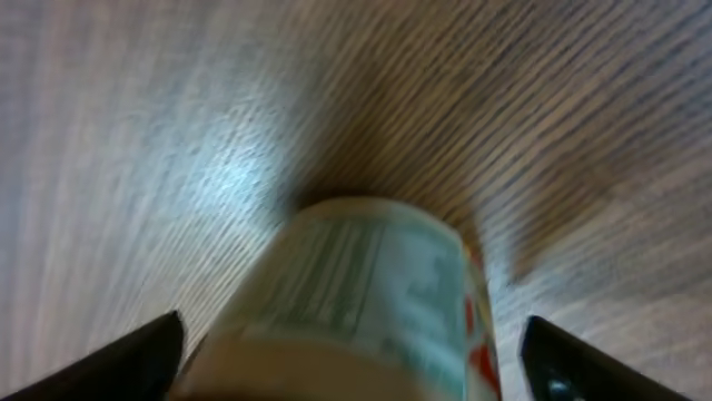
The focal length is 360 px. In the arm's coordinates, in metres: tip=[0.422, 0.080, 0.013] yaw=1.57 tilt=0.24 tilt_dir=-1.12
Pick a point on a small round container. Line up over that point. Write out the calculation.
Small round container: at (367, 291)
Going straight down, the gripper lands at: (369, 270)
Offset right in the picture: about 0.006 m
Offset up in the picture: about 0.026 m (measured in the arm's xy plane; from this camera angle, the point appears below the landing spot)
Picture right, in the arm's axes = (cos(yaw), sin(yaw)) = (cos(1.57), sin(1.57)) = (0.001, 1.000)
Picture up, in the arm's axes = (-sin(yaw), cos(yaw)) = (-1.000, 0.001)
Move = offset right * picture right + offset up * picture up = 0.006 * (0.001, 1.000) + 0.026 * (-1.000, 0.001) = (-0.026, 0.006) m
Target = tip + move = (0.422, 0.080) + (-0.026, 0.006) = (0.396, 0.086) m
Length of the move = sqrt((-0.026)^2 + 0.006^2) = 0.027 m
Lined up to begin with (within 0.02 m)? 0.027 >= 0.02, so no
